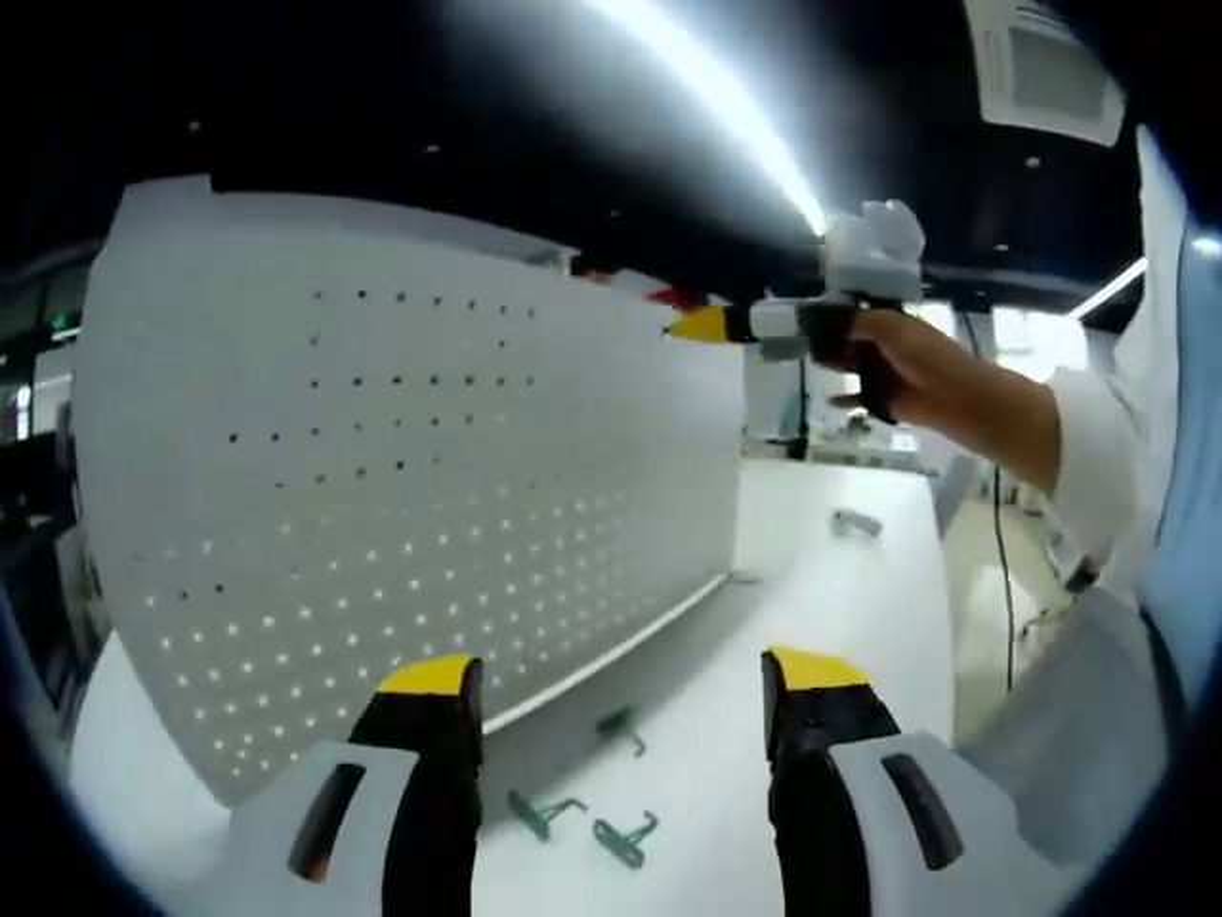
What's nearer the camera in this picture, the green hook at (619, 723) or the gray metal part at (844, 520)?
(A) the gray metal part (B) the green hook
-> B
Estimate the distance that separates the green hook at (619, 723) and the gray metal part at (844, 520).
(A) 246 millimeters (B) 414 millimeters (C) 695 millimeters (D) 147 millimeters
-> C
